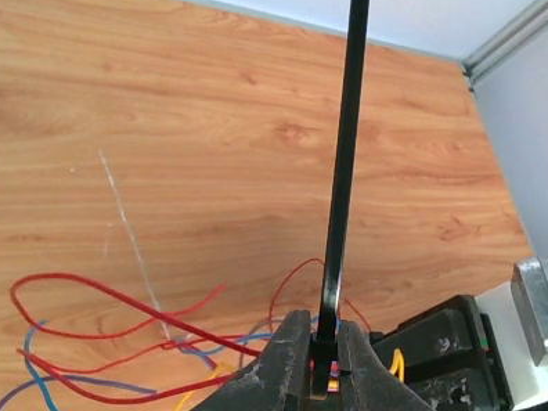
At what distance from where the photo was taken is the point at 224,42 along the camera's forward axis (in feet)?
1.981

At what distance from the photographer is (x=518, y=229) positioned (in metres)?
0.738

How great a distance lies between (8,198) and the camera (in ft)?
1.375

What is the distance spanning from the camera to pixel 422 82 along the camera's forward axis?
76.8 cm

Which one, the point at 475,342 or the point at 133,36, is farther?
the point at 133,36

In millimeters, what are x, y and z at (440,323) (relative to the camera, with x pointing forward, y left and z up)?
(256, -82, -58)

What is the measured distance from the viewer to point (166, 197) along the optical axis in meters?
0.485

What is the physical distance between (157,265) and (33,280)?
0.092 meters

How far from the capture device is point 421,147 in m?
0.702

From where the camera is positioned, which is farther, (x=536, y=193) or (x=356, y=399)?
(x=536, y=193)

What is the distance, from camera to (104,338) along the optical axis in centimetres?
40.4

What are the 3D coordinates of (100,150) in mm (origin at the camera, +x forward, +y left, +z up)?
(474, 144, 45)

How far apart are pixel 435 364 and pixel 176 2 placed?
1.571 ft

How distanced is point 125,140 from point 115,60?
0.277ft

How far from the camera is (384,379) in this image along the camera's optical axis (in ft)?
0.308

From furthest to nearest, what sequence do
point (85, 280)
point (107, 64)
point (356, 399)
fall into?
1. point (107, 64)
2. point (85, 280)
3. point (356, 399)

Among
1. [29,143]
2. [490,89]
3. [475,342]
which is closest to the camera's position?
[475,342]

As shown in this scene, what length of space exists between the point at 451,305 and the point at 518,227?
53.9cm

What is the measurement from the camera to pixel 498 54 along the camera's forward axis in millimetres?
848

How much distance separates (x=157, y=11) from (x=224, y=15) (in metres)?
0.080

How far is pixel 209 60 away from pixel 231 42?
0.044 metres

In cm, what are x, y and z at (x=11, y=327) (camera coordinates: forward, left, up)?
(37.9, 17.9, -8.4)

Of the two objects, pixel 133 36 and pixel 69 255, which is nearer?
pixel 69 255
